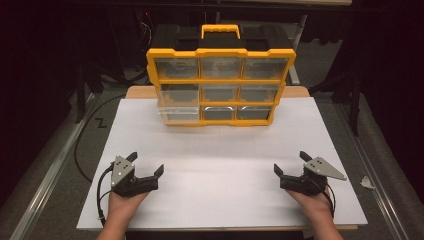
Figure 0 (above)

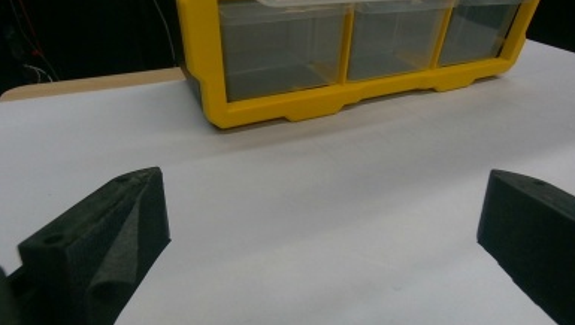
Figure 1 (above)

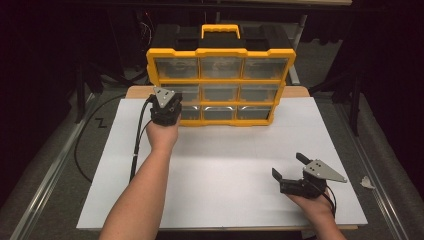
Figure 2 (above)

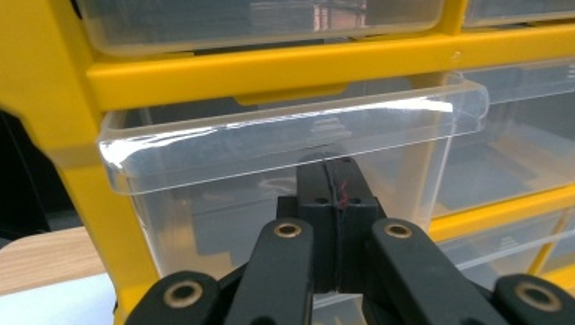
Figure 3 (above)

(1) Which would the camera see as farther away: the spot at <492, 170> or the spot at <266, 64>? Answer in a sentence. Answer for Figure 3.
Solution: Of the spot at <492, 170> and the spot at <266, 64>, the camera is farther from the spot at <492, 170>.
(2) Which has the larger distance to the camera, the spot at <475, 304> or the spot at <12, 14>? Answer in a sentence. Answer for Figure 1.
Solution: Of the spot at <475, 304> and the spot at <12, 14>, the camera is farther from the spot at <12, 14>.
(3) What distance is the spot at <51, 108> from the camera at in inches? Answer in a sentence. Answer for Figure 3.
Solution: Measured from the camera, the spot at <51, 108> is 3.2 inches away.
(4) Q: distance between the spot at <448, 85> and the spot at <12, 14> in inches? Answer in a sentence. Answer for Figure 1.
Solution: Measured in 3D, the distance from the spot at <448, 85> to the spot at <12, 14> is 71.1 inches.
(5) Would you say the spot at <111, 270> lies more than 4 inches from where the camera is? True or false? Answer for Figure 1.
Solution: false
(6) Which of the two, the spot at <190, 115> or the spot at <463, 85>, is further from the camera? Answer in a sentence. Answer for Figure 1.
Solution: Of the spot at <190, 115> and the spot at <463, 85>, the one with the larger depth is the spot at <463, 85>.
